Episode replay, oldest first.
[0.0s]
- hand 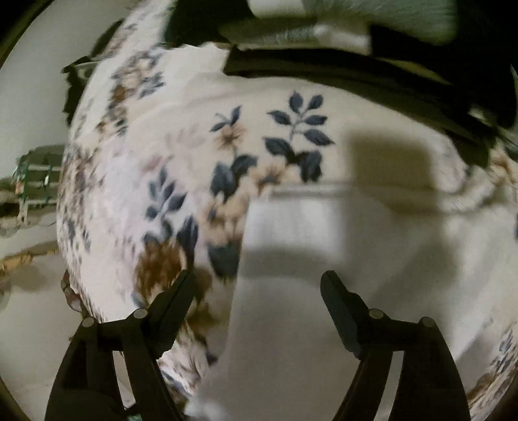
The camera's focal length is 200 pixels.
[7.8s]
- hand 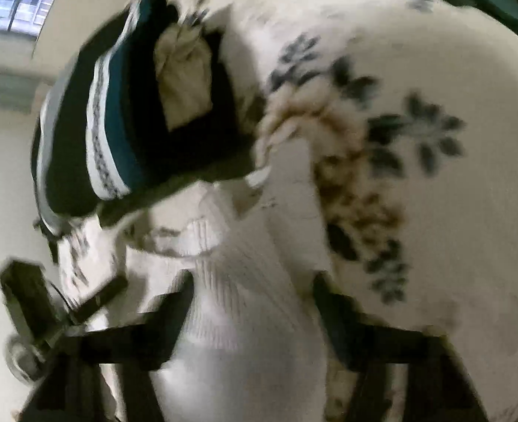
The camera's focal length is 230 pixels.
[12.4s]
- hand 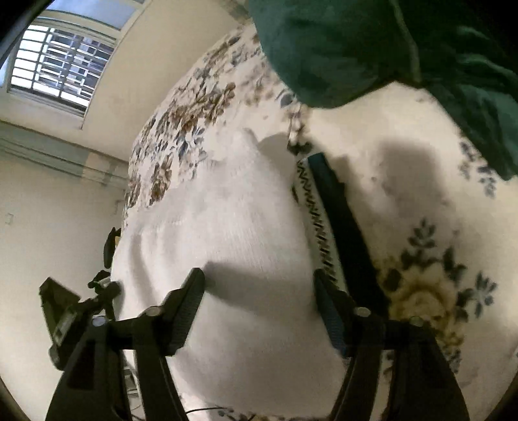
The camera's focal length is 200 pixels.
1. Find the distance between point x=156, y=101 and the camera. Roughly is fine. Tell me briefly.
98 centimetres.
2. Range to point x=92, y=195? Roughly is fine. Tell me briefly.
Roughly 141 centimetres.
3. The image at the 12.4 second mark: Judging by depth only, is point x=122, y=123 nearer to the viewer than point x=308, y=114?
no
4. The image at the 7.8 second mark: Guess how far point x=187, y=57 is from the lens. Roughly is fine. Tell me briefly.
That's 16 centimetres.
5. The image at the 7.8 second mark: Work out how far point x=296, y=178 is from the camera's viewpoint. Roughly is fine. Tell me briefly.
I'd estimate 14 centimetres.
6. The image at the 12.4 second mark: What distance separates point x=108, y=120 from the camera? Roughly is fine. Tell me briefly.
Looks like 100 centimetres.
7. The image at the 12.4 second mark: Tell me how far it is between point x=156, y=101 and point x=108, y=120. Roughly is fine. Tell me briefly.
Approximately 44 centimetres.
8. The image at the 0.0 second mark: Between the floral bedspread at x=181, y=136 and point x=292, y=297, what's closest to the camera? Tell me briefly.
That would be point x=292, y=297.
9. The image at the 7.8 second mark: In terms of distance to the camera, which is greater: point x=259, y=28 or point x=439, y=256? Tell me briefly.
Point x=259, y=28 is more distant.
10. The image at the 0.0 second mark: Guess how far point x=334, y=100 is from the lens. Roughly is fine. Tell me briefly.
About 15 centimetres from the camera.
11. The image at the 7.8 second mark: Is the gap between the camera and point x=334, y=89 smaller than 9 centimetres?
no
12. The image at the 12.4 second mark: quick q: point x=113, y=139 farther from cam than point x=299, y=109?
yes
